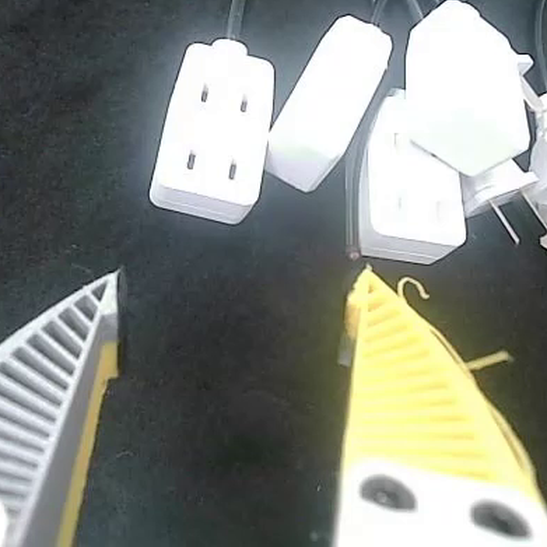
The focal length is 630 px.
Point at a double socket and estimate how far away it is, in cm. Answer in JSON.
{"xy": [209, 130], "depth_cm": 17.8}
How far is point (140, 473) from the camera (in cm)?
16.7
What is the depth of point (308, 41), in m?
0.219
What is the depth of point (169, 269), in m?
0.186
